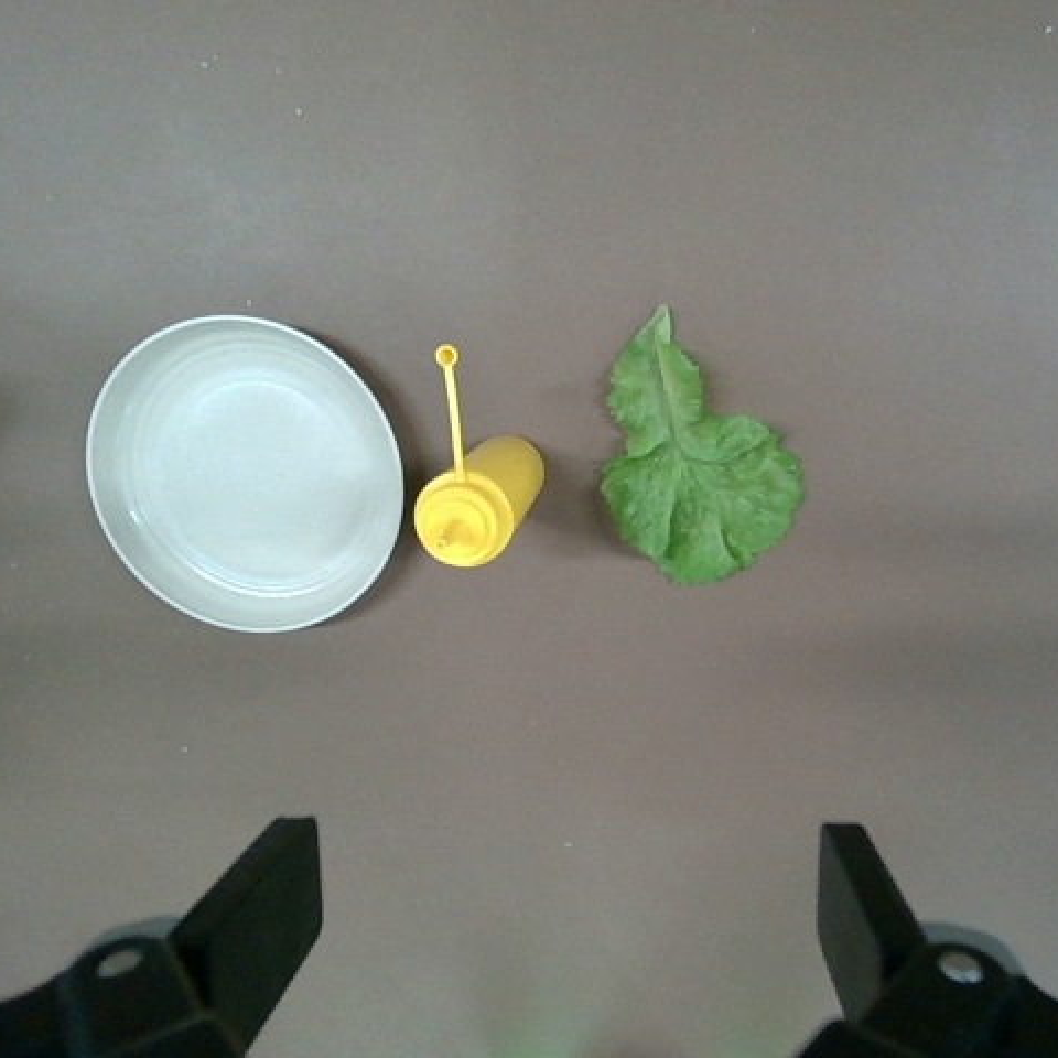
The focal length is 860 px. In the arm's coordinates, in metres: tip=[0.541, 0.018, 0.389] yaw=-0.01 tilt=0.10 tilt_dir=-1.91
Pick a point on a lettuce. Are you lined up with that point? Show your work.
Lettuce: at (688, 468)
Going straight down, the gripper lands at: (628, 505)
Gap right in the picture ≈ 0.038 m
Gap up in the picture ≈ 0.020 m
Picture right, in the arm's axes = (cos(yaw), sin(yaw)) = (cos(-0.01), sin(-0.01)) = (1.000, -0.010)
Picture up, in the arm's axes = (-sin(yaw), cos(yaw)) = (0.010, 1.000)
Move = gap right * picture right + gap up * picture up = 0.038 * (1.000, -0.010) + 0.020 * (0.010, 1.000) = (0.038, 0.020) m
New position = tip + move = (0.541, 0.018) + (0.038, 0.020) = (0.579, 0.038) m
Length of the move = sqrt(0.038^2 + 0.020^2) = 0.043 m
Lined up (within 0.02 m)? 0.043 >= 0.02, so no
